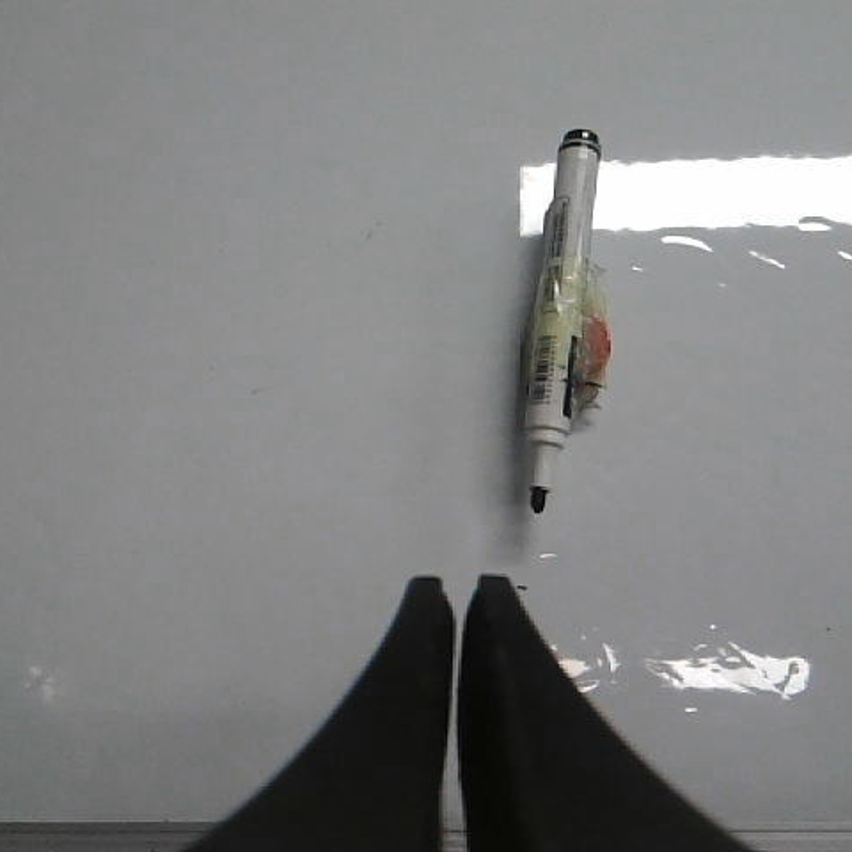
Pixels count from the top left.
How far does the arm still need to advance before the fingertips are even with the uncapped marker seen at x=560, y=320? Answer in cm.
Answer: 17.8 cm or so.
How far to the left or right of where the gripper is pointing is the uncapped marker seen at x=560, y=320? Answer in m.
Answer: Something like 0.036 m right.
